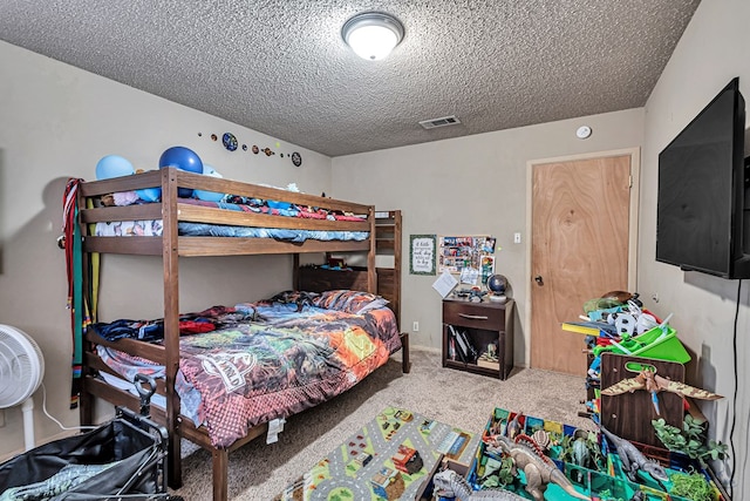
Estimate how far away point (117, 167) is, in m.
2.141
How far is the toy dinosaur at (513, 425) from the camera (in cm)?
145.4
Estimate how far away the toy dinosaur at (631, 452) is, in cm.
122.9
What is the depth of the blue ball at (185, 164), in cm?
202.1
